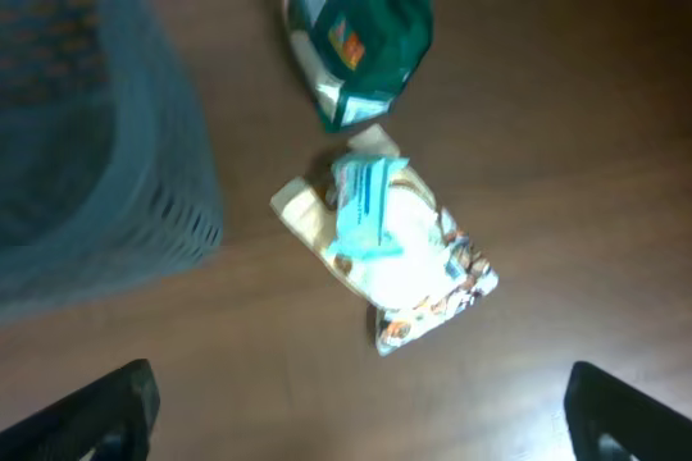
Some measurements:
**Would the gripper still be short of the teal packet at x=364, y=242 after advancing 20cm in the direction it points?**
yes

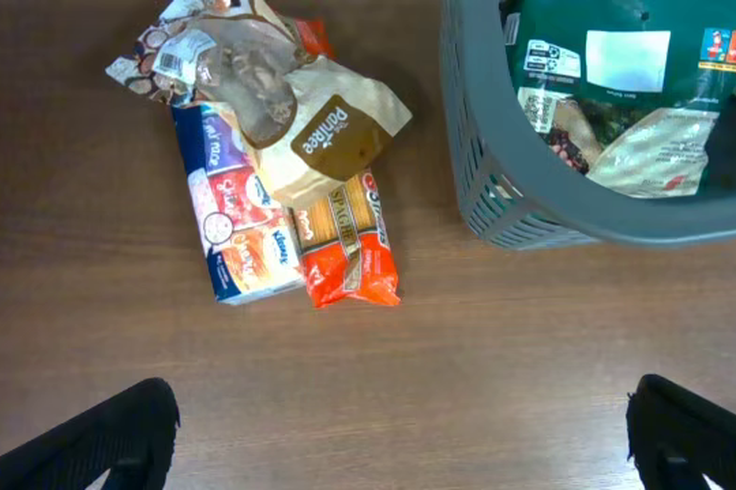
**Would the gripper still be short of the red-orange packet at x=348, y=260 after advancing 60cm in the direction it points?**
no

